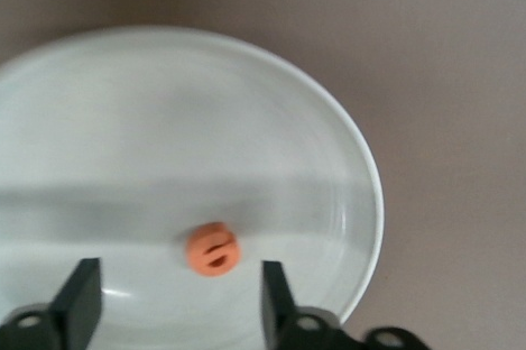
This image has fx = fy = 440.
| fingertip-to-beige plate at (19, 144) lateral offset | 0.069 m left. |
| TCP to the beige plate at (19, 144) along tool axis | 0.021 m. |
